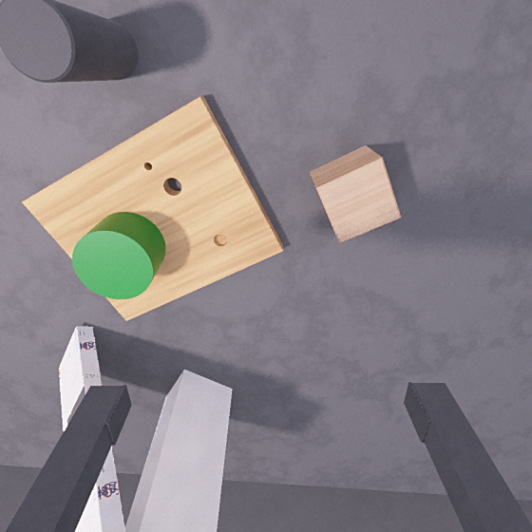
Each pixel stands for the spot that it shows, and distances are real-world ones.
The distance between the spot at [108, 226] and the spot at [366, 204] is 0.16 meters.
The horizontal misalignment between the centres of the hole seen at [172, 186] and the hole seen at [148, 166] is 0.02 meters.
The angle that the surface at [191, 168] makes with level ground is 0 degrees.
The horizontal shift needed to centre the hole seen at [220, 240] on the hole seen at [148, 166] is 0.07 meters.
